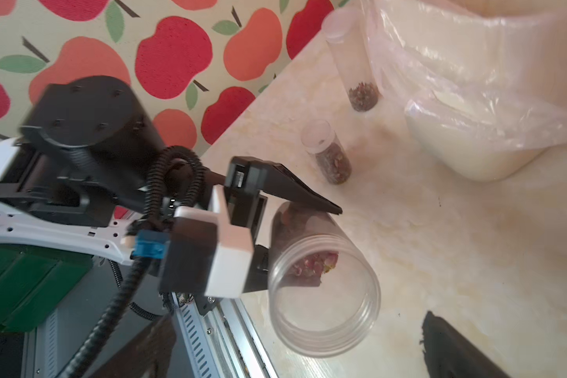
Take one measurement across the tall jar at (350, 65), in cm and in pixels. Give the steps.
Real size ~ 18.1 cm
Edges: (338, 8), (361, 112)
Size in pixels = sqrt((361 - 338)**2 + (112 - 8)**2) = 107 px
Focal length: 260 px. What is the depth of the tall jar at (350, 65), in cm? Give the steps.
Depth = focal length * real size / size in pixels = 260 * 18.1 / 107 = 44.0 cm
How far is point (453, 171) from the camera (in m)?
0.41
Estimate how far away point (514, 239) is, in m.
0.34
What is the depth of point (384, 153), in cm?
47.5
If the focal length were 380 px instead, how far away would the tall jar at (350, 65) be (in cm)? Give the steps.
Depth = focal length * real size / size in pixels = 380 * 18.1 / 107 = 64.3 cm
